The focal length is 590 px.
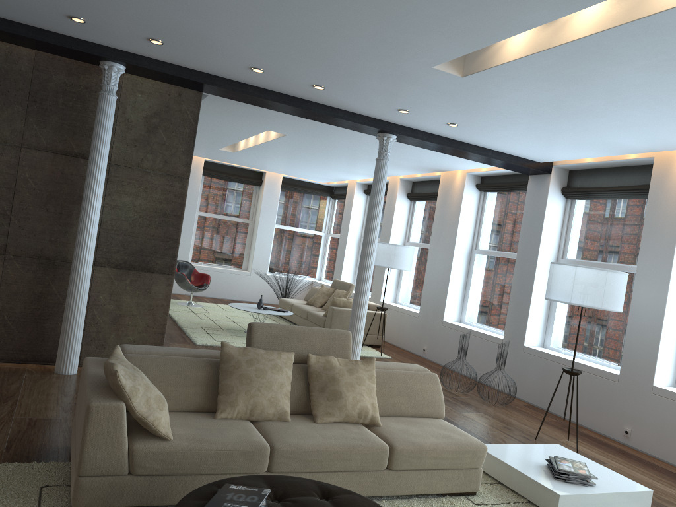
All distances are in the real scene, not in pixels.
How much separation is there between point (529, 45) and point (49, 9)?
11.7 feet

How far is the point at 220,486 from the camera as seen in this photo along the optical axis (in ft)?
8.98

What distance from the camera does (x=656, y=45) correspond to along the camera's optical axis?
3.42 meters

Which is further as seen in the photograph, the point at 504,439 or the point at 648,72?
the point at 504,439

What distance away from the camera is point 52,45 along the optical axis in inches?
201

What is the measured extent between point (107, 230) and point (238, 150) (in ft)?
17.0

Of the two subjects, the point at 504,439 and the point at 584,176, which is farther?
the point at 584,176

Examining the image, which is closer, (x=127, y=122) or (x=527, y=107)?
(x=527, y=107)

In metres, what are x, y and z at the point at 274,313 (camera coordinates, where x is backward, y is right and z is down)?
(-8.90, -0.97, 0.91)

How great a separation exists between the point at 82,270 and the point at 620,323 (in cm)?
572

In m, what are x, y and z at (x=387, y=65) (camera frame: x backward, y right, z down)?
(-4.53, 0.39, -1.46)

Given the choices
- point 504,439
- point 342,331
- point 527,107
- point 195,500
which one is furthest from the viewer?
point 504,439

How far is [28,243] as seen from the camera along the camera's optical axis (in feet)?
17.9

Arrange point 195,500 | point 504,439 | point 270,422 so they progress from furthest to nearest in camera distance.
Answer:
point 504,439 > point 270,422 > point 195,500

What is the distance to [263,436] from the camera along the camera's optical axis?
11.4 feet

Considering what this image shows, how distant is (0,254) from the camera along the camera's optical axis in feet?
17.6

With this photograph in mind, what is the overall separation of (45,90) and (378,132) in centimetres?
337

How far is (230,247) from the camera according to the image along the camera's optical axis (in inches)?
531

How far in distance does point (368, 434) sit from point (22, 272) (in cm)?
370

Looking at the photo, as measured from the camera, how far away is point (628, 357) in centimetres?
611

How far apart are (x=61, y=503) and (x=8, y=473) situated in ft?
1.56

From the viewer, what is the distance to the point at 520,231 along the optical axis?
25.7 feet

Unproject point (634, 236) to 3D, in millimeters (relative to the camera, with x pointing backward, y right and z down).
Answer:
(-6676, 3376, -199)
